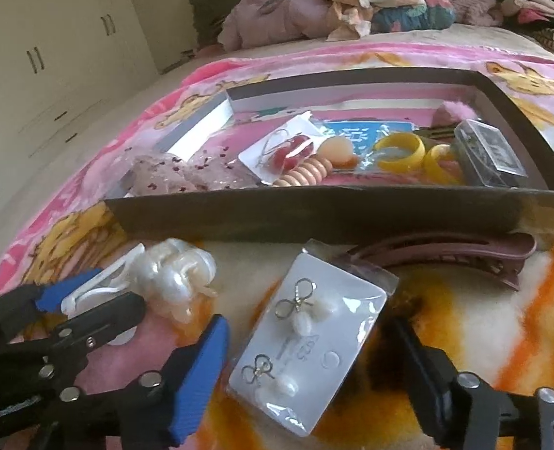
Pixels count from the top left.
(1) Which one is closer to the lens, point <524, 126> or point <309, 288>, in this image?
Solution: Point <309, 288>.
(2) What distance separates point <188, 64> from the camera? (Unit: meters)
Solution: 1.553m.
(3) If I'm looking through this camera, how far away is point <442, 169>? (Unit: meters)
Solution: 0.158m.
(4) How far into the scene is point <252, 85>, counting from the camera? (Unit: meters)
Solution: 0.341m.
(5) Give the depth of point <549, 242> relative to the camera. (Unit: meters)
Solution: 0.105m.
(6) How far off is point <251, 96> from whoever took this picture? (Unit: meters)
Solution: 0.348m.
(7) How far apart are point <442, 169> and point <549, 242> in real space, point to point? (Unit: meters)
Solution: 0.078m.
